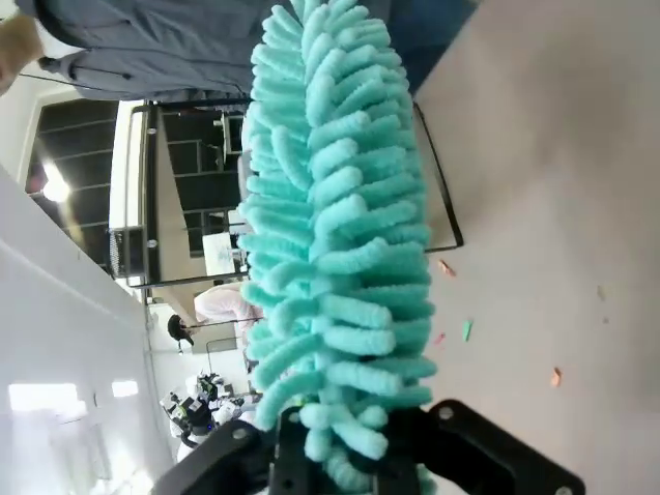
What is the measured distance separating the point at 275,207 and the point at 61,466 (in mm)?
3257

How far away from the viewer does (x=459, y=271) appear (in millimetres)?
432

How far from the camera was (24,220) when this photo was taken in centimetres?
210.7

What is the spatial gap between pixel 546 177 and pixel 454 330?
0.772 ft

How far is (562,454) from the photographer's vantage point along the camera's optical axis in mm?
272

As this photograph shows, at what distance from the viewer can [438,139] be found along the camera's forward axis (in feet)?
1.437

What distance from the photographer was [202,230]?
5.914 m

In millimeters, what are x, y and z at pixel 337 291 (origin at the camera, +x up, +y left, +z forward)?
(-13, -2, 107)

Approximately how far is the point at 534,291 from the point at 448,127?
0.215 m

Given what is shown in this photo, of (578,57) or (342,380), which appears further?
(578,57)

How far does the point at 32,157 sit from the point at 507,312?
6.425 metres

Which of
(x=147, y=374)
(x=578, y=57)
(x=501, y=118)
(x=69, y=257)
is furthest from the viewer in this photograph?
(x=147, y=374)

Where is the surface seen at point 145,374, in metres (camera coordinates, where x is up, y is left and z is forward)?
(-1.903, 2.786, 4.935)

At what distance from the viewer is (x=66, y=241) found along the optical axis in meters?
2.917

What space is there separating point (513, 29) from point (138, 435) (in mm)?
5300

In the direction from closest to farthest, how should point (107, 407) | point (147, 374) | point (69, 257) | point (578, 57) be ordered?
1. point (578, 57)
2. point (69, 257)
3. point (107, 407)
4. point (147, 374)

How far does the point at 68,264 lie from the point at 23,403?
153.1 centimetres

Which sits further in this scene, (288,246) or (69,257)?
(69,257)

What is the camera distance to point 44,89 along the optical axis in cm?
449.8

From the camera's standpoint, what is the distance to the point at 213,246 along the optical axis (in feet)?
17.031

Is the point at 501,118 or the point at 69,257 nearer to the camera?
the point at 501,118

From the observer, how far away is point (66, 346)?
265.7cm

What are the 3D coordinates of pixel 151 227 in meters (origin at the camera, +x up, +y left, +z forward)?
(0.020, 0.167, 0.323)
